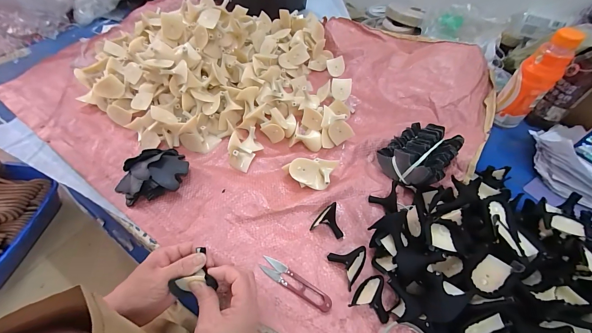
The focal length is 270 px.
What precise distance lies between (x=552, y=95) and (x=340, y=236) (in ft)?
1.68

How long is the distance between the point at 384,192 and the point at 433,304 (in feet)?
0.62

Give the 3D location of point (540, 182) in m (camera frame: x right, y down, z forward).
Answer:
(0.450, 0.030, 0.490)

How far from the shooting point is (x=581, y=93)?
19.62 inches

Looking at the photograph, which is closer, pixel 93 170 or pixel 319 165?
pixel 319 165

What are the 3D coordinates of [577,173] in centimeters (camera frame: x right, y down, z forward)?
(49.5, 1.2, 46.8)

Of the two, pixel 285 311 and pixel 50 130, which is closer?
pixel 285 311

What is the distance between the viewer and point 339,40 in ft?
2.41

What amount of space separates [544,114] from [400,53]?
33.7cm

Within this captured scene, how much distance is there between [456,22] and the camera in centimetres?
66.4

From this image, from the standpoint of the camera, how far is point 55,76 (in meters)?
0.68

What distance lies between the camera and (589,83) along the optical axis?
481 millimetres

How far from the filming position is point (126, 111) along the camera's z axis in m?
0.56

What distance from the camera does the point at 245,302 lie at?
0.977ft

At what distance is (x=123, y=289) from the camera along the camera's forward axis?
0.964 ft

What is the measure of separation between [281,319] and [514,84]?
0.60 m

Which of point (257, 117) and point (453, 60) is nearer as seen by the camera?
point (257, 117)

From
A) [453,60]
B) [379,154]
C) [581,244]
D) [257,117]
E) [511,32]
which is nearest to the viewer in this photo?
[581,244]

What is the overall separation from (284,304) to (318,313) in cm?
4.8

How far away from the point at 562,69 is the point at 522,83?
0.185 feet

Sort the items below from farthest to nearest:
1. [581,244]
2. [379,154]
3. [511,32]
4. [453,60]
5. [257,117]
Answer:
[511,32] → [453,60] → [257,117] → [379,154] → [581,244]

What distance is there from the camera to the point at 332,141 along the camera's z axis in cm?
52.4

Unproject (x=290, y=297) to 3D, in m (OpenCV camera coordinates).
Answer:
(-0.008, 0.187, 0.378)
